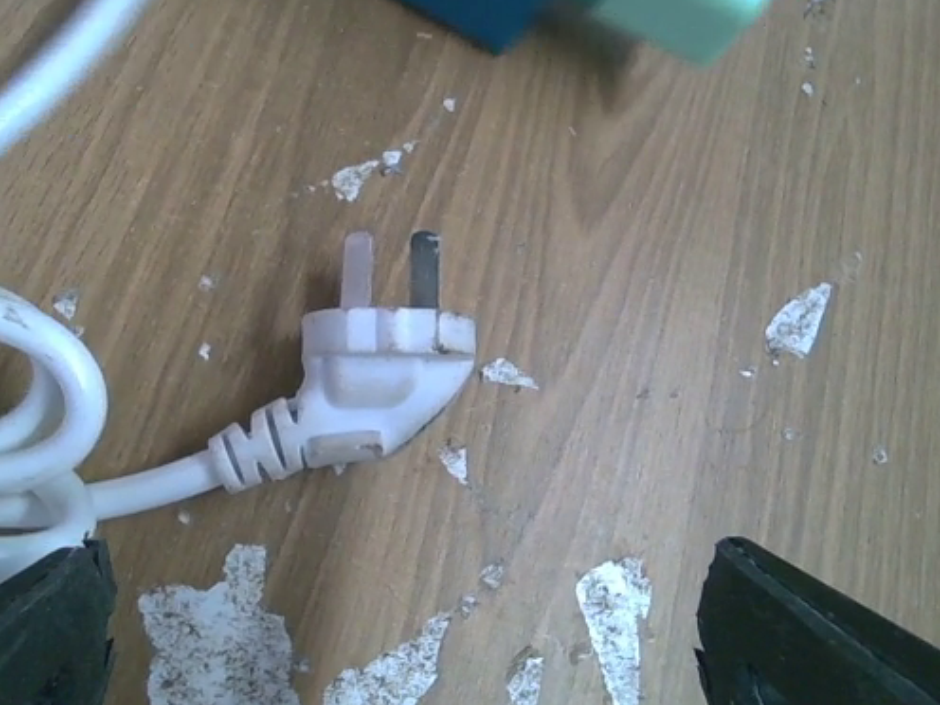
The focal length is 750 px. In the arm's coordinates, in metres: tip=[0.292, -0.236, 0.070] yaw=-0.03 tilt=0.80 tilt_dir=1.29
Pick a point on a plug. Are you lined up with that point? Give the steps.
Plug: pixel (387, 368)
Going straight down, the gripper lands at: (333, 585)
Offset right in the image ~ 0.005 m
Offset up in the image ~ 0.038 m
Image right, in the arm's axes = (cos(yaw), sin(yaw)) = (cos(-0.03), sin(-0.03)) = (1.000, -0.030)
Image up, in the arm's axes = (-sin(yaw), cos(yaw)) = (0.030, 1.000)
Move = offset right * image right + offset up * image up = 0.005 * (1.000, -0.030) + 0.038 * (0.030, 1.000) = (0.006, 0.038) m
Goal = tip + move = (0.292, -0.236) + (0.006, 0.038) = (0.298, -0.198) m
Length of the move = sqrt(0.006**2 + 0.038**2) = 0.038 m
Lined up (within 0.02 m)? 0.038 >= 0.02, so no
